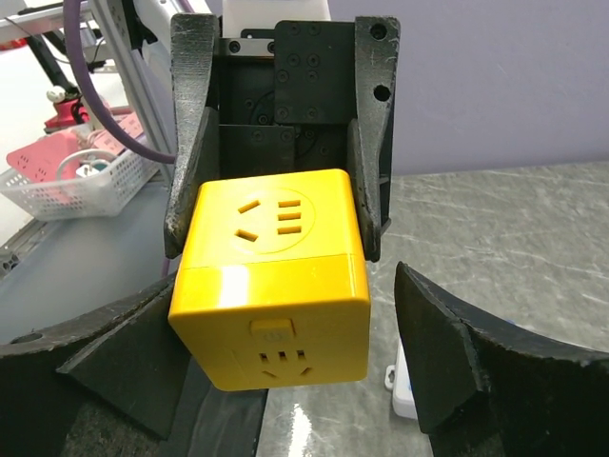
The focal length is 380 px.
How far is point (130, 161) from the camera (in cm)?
74.8
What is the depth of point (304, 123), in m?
0.181
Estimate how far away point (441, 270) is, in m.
0.509
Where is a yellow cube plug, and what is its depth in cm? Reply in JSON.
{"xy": [269, 311], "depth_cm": 10.4}
